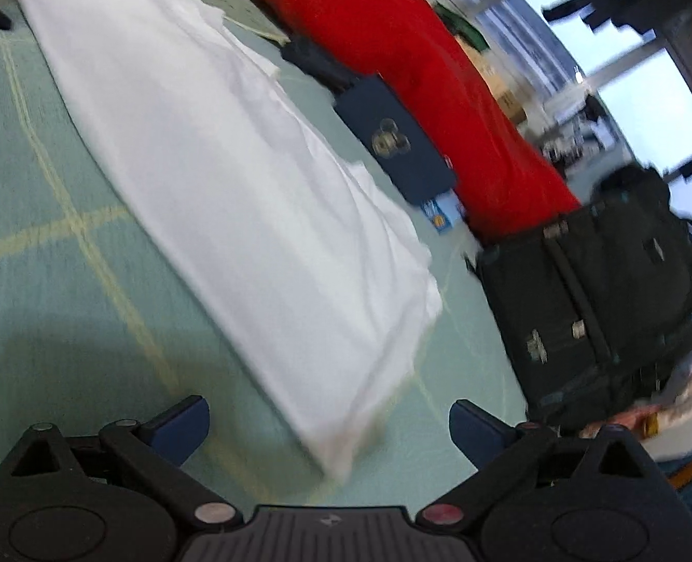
Point <280, 288> is at a depth of 193mm.
distance from point <249, 107> to point <280, 288> is roughly 166mm
From where the picture was taken, point <450, 517> is about 54mm away.
Depth comparison of point <52, 61> and point <249, 107>: the farther is point <249, 107>.
